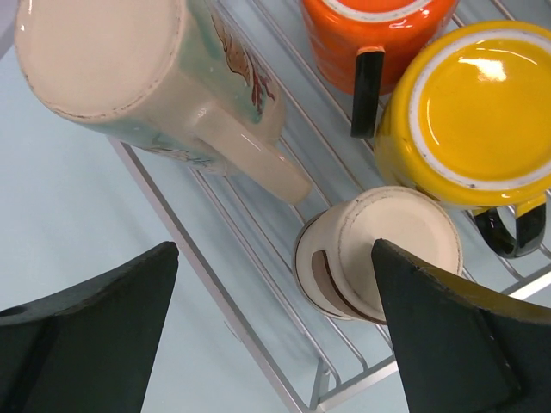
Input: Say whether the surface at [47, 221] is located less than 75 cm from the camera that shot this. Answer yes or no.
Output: yes
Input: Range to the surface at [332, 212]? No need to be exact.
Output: 17 cm
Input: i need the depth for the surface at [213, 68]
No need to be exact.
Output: 14 cm
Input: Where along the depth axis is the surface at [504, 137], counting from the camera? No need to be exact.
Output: 14 cm
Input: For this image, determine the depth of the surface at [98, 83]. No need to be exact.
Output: 13 cm
